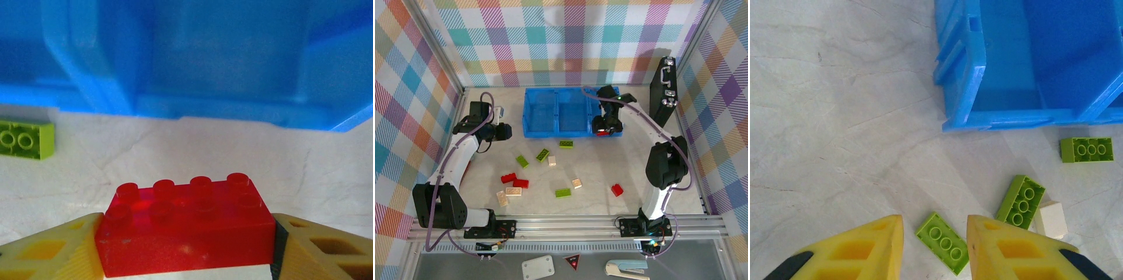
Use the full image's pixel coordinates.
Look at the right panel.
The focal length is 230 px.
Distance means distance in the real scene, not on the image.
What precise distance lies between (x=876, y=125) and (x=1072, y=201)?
0.876 ft

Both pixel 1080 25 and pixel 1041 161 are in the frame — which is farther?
pixel 1041 161

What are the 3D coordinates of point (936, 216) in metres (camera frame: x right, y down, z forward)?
(0.004, 0.081, 0.243)

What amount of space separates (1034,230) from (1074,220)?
2.52 inches

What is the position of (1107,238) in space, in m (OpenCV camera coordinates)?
(0.234, 0.131, 0.304)

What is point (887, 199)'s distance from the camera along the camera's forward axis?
0.242m

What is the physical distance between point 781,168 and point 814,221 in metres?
0.061

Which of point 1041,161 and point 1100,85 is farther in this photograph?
point 1041,161

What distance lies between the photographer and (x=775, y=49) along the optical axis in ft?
0.760

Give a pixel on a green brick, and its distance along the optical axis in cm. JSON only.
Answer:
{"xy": [942, 241], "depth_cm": 23.9}

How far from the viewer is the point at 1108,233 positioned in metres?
0.306

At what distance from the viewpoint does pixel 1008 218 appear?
0.256m

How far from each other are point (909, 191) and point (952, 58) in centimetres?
14.2

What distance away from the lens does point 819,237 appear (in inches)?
8.74

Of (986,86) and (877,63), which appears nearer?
(877,63)

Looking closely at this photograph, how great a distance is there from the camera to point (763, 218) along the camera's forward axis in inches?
8.37

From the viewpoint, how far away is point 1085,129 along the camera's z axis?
31.6 cm

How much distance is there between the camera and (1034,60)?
304 millimetres
